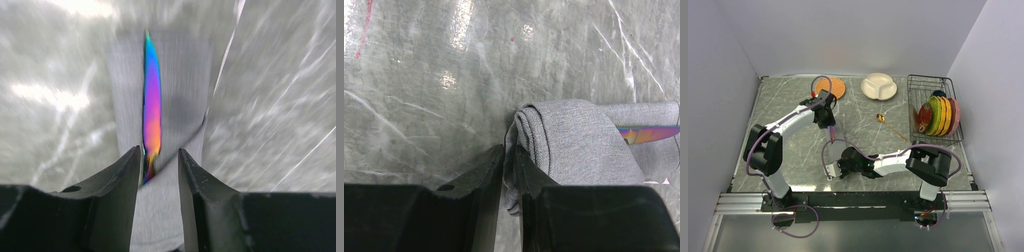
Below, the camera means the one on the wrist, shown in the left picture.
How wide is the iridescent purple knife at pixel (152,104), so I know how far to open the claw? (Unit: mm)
18 millimetres

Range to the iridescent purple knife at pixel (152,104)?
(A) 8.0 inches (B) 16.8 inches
A

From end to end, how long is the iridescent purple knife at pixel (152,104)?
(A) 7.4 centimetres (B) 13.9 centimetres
B

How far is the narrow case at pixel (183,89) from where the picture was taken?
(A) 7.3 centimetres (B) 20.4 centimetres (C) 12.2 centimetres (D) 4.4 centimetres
B

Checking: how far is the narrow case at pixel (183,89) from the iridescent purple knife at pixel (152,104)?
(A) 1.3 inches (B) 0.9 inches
A

